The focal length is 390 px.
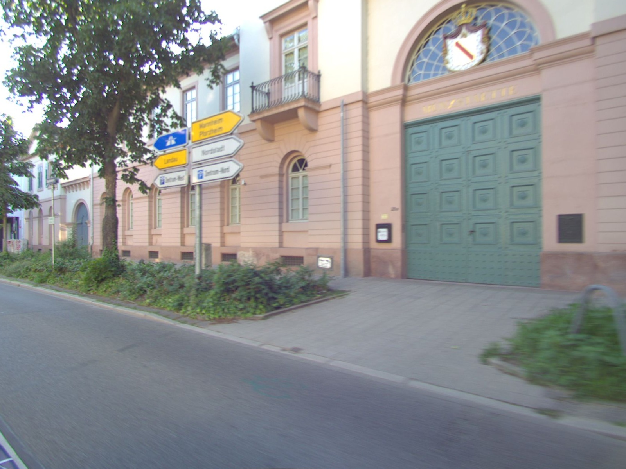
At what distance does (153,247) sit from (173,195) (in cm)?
353

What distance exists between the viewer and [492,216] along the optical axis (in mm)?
10389

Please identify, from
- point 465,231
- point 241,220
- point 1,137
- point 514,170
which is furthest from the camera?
point 1,137

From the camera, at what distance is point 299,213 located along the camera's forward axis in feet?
45.9

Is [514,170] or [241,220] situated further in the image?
[241,220]

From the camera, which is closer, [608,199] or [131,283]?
[608,199]

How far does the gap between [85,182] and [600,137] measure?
91.0 ft

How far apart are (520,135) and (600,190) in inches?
90.4

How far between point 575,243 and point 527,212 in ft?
4.00

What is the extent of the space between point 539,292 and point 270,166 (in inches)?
356

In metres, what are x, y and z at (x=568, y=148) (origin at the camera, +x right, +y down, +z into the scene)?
(5.68, -1.87, 9.19)

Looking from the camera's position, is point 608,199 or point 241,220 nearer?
point 608,199

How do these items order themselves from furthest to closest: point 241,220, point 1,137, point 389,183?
point 1,137, point 241,220, point 389,183

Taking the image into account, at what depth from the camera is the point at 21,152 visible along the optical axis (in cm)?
1953

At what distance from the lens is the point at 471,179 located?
1072 centimetres

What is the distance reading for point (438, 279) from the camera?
11.2 meters

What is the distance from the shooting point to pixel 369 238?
12.1 metres

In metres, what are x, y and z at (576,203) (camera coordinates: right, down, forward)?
(5.77, -0.67, 9.10)

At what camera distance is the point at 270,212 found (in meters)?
14.1

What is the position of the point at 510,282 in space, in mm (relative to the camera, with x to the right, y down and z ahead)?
(4869, 1157, 10110)

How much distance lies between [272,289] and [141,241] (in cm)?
1517

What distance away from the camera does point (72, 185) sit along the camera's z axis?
27199 mm

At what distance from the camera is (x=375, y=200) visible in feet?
39.7
